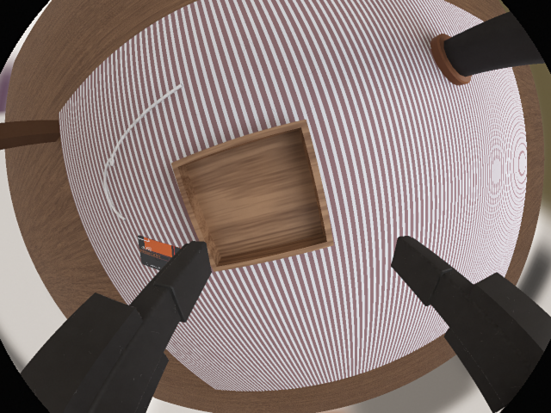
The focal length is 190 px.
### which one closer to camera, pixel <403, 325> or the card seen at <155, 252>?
The card seen at <155, 252> is closest.

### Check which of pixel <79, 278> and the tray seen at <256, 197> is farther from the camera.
Pixel <79, 278> sits farther back.

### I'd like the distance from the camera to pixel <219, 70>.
About 6.8in.

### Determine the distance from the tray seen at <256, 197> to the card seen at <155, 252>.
7.1in

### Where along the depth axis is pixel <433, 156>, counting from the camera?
7.7in, roughly.

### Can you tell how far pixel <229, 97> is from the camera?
7.2in or so.

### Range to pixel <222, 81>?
The camera is 7.0in from pixel <222, 81>.

